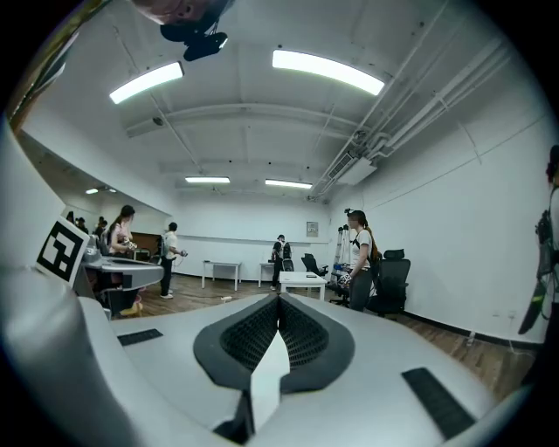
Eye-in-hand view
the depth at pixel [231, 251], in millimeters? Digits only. 4276
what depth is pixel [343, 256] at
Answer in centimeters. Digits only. 345.6
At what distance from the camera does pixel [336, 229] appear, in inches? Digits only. 169.7
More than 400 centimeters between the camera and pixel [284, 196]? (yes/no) yes
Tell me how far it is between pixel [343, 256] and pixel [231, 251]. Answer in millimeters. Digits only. 3517
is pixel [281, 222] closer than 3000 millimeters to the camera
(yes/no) no
